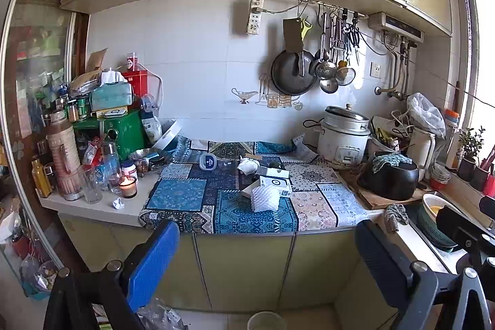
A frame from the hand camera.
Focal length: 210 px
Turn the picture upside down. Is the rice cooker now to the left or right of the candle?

Left

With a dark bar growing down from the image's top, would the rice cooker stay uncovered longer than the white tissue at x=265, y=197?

No

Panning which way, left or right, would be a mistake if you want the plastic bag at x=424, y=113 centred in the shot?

Left

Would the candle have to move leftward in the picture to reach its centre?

No

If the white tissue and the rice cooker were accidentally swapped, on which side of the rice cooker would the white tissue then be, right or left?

Right

